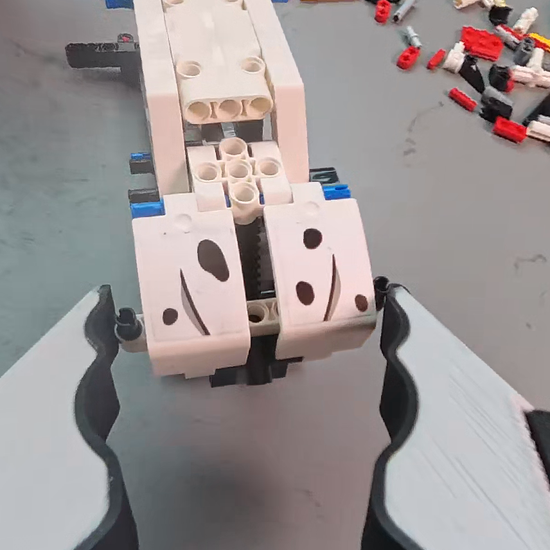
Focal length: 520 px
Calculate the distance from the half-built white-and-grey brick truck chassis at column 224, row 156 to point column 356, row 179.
128 millimeters
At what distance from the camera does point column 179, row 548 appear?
154 millimeters
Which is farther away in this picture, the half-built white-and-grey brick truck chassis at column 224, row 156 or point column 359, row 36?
point column 359, row 36
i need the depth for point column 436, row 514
70 millimeters
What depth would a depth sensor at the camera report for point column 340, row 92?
283 millimeters
